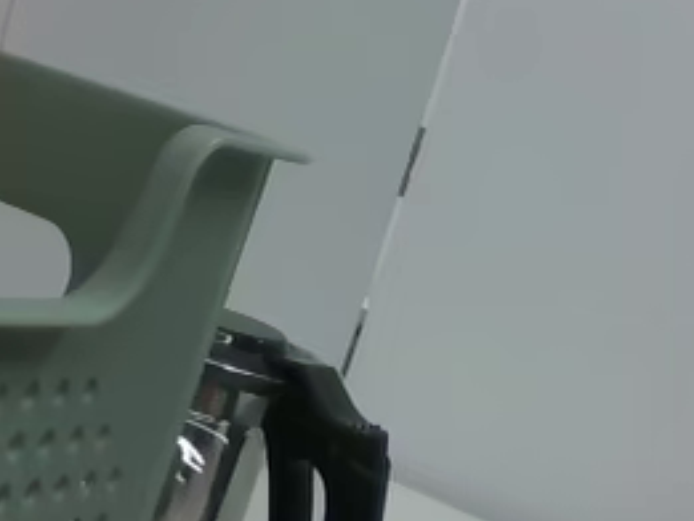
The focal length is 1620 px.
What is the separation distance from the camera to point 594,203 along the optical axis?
3.024ft

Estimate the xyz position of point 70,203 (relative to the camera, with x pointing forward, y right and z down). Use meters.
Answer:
(0.402, -0.069, -0.014)

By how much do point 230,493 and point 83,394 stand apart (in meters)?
0.25

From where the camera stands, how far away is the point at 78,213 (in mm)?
400

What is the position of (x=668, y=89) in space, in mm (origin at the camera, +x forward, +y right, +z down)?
(907, 175, -93)

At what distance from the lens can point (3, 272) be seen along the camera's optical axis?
0.67 meters

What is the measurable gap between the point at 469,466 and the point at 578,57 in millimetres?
243

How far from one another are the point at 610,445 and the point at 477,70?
22.9 cm

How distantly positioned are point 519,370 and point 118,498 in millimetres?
619

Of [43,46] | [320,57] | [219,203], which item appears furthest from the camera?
[320,57]

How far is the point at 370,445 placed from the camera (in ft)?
1.69

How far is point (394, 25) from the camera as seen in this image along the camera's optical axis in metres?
0.90

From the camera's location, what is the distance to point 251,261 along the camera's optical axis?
84.6cm

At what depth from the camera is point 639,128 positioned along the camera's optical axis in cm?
91.3

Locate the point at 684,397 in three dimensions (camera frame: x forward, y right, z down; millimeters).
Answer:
(899, 185, 76)

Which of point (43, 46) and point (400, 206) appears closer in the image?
point (43, 46)

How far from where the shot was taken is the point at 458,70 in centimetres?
95.6

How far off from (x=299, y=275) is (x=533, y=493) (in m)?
0.19

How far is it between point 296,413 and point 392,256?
44.8 cm

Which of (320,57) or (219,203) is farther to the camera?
(320,57)

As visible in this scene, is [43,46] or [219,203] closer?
[219,203]

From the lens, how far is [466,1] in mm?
956

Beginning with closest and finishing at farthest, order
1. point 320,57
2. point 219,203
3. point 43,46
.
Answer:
point 219,203
point 43,46
point 320,57
